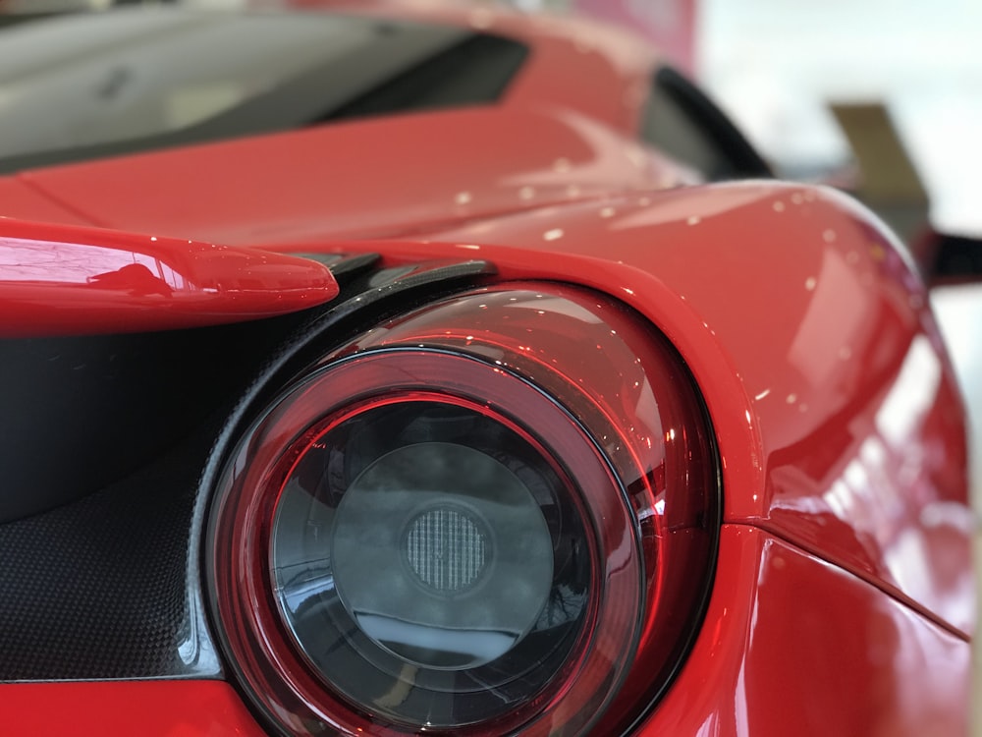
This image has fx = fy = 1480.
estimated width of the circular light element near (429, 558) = 13.0 centimetres
